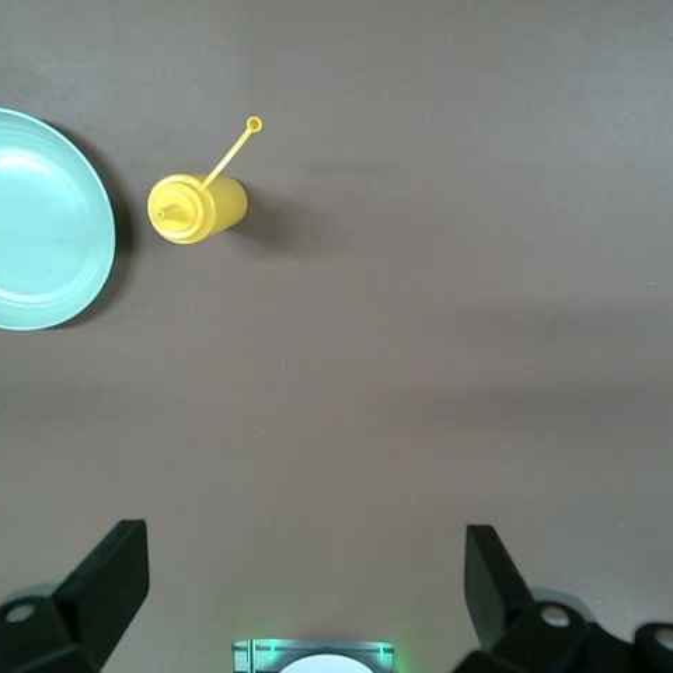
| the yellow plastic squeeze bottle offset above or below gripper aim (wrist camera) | Up: 12.5 centimeters. |
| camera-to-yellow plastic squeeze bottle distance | 36.8 centimeters. |
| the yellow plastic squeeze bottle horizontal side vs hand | Left. |
